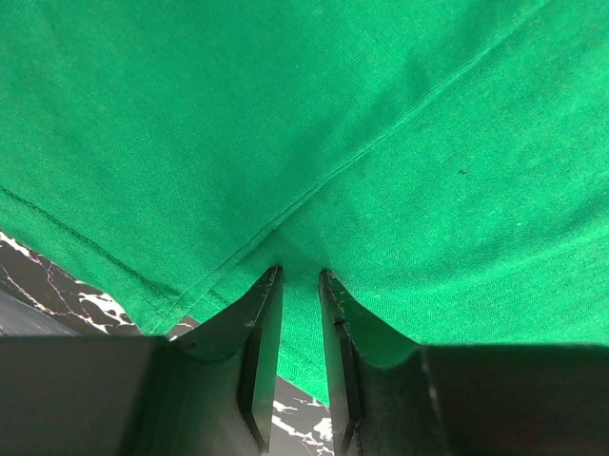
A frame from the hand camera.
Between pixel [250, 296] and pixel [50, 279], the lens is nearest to pixel [250, 296].
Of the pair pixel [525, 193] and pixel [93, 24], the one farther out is pixel [525, 193].
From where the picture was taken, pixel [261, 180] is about 5 in away.
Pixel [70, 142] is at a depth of 5 in.
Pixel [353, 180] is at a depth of 5 in.
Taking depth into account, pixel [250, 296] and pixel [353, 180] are 2 in apart.
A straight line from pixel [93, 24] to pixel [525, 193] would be 6 in long.
